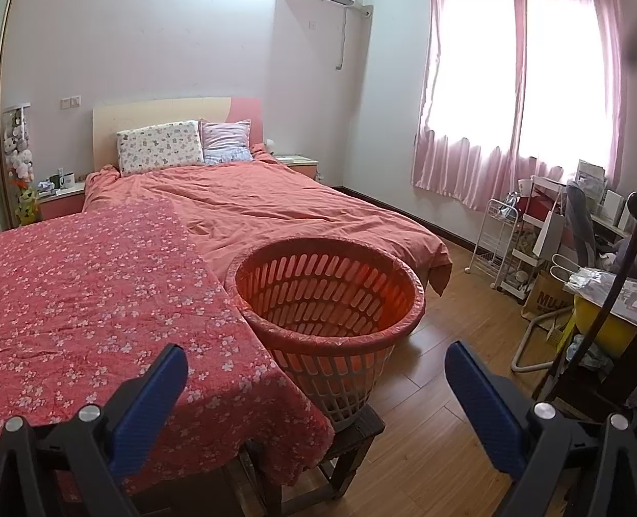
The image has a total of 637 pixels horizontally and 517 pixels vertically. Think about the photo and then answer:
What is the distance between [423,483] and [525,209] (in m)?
1.608

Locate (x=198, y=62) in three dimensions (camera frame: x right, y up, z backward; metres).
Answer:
(-0.987, 1.619, -2.093)

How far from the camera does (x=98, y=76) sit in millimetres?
1658

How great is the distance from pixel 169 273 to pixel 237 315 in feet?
0.428

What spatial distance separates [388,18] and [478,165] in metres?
1.814

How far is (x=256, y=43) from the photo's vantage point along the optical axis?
2.280 meters

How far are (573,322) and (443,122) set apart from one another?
184.1cm

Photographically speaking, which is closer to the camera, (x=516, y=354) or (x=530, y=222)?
(x=516, y=354)

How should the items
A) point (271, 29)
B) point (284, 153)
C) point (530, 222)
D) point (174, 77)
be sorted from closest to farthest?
1. point (530, 222)
2. point (174, 77)
3. point (271, 29)
4. point (284, 153)

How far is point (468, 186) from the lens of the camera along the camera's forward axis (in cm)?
223.3

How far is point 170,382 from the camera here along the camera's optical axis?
0.301 feet

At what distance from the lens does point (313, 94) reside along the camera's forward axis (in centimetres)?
283.5

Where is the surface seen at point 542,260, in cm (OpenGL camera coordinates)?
(137.0, -1.0, -156.3)

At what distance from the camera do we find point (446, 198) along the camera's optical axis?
249.0 cm

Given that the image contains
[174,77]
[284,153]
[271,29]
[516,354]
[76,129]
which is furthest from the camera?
[284,153]

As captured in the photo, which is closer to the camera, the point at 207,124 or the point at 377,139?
the point at 207,124

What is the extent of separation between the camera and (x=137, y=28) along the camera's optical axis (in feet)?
5.420

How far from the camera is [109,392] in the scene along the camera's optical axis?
0.650ft

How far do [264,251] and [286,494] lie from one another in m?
0.698

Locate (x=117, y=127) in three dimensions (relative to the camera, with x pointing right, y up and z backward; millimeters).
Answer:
(-1515, 992, -1867)

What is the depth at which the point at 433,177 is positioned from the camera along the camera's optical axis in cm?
250.5

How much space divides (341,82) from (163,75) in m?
1.812
